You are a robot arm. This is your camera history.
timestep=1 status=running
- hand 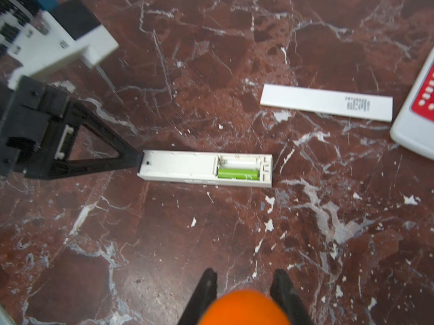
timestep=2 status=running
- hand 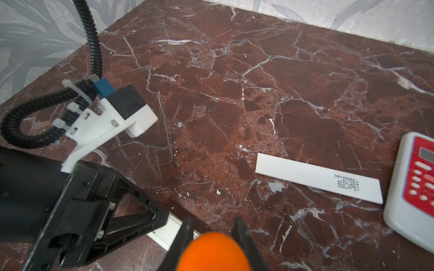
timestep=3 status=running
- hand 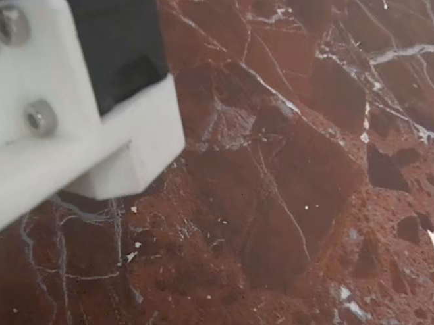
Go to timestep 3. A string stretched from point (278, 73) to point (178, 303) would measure 14 centimetres.
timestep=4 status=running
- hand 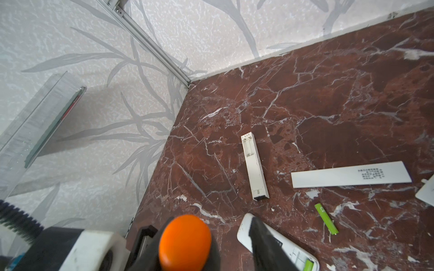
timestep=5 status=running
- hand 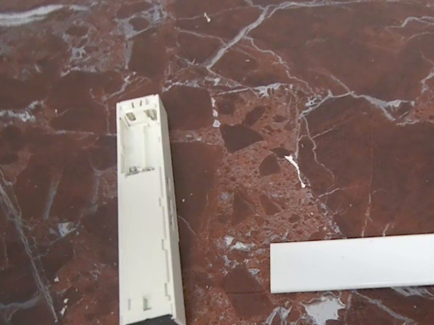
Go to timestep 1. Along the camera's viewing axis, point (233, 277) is 22 centimetres out.
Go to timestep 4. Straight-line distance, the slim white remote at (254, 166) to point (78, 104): 60 centimetres.
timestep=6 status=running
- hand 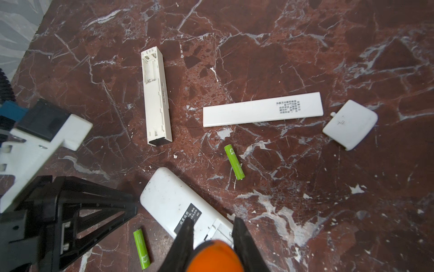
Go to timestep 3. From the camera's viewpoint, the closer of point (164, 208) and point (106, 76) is point (106, 76).
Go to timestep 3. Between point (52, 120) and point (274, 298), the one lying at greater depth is point (274, 298).
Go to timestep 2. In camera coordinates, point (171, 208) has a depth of 21 centimetres.
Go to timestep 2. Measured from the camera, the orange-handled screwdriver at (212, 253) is 6 centimetres away.
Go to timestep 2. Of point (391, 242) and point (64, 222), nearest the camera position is point (64, 222).
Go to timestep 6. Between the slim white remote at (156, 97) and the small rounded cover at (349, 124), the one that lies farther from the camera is the slim white remote.
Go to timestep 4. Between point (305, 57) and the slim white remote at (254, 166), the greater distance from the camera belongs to point (305, 57).
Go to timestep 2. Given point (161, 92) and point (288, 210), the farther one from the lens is point (161, 92).
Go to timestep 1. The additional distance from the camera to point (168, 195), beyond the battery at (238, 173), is 4 centimetres.
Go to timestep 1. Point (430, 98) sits 20 centimetres from the camera.
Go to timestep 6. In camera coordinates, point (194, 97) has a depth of 24 centimetres.
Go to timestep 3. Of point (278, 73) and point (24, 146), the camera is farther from point (278, 73).
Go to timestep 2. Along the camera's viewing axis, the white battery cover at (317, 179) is 20 centimetres out.
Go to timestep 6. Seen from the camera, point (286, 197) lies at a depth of 18 centimetres.
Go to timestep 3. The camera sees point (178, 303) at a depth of 18 centimetres.
